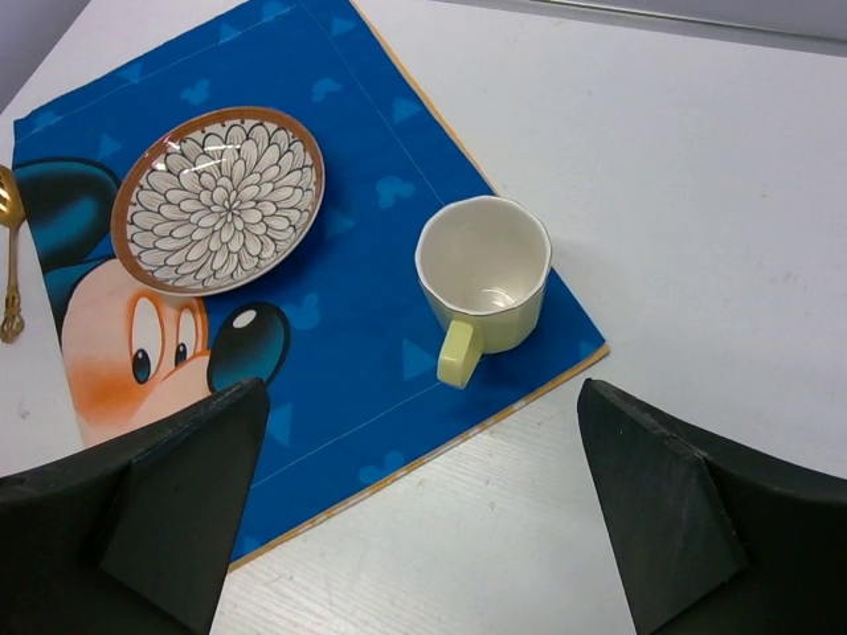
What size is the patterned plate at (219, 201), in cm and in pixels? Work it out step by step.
True size ≈ 20.1 cm
Edges: (125, 268), (309, 136)
Apparent size = √((309 − 125)² + (268 − 136)²) = 226 px
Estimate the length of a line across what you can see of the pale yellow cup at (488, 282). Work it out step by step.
True size ≈ 10.6 cm
Edges: (472, 199), (502, 351)
Apparent size = √((502 − 472)² + (351 − 199)²) = 155 px
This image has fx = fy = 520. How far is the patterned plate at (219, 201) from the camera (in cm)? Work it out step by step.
Distance = focal length × true size ÷ apparent size = 520 × 20.1 ÷ 226 = 46.2 cm
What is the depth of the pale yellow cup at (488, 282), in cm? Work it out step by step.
Distance = focal length × true size ÷ apparent size = 520 × 10.6 ÷ 155 = 35.6 cm
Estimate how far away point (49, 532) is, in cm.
6.5
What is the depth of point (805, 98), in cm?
44.8
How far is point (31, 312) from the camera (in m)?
0.496
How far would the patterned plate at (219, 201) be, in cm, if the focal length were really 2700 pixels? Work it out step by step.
Distance = focal length × true size ÷ apparent size = 2700 × 20.1 ÷ 226 = 240.1 cm
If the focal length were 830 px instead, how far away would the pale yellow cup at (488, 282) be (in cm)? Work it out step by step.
Distance = focal length × true size ÷ apparent size = 830 × 10.6 ÷ 155 = 56.8 cm
